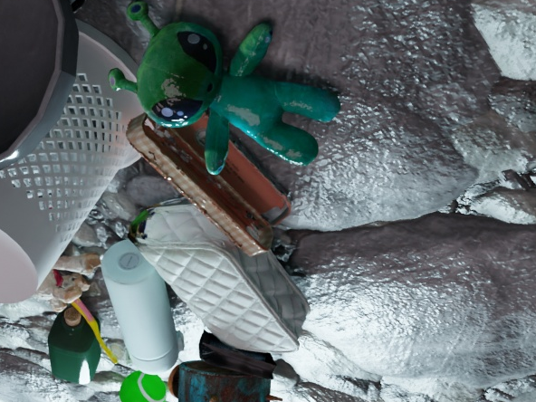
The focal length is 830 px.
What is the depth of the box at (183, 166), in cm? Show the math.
Edge pixels: (133, 118), (271, 247)
Actual size parallel to the image plane ≈ 17.4 cm
Apparent size = √((271 - 133)² + (247 - 118)²) = 189 px
Distance = focal length × actual size / apparent size = 830 × 17.4 / 189 = 76.4 cm
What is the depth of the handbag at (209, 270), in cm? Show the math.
Edge pixels: (160, 205), (290, 352)
Actual size parallel to the image plane ≈ 20.8 cm
Apparent size = √((290 - 160)² + (352 - 205)²) = 196 px
Distance = focal length × actual size / apparent size = 830 × 20.8 / 196 = 88.1 cm
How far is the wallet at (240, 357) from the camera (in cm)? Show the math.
Edge pixels: (198, 344), (273, 371)
Actual size parallel to the image plane ≈ 9.4 cm
Apparent size = √((273 - 198)² + (371 - 344)²) = 80 px
Distance = focal length × actual size / apparent size = 830 × 9.4 / 80 = 97.5 cm
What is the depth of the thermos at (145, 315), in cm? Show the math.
Edge pixels: (121, 240), (164, 373)
Actual size parallel to the image plane ≈ 16.6 cm
Apparent size = √((164 - 121)² + (373 - 240)²) = 140 px
Distance = focal length × actual size / apparent size = 830 × 16.6 / 140 = 98.4 cm
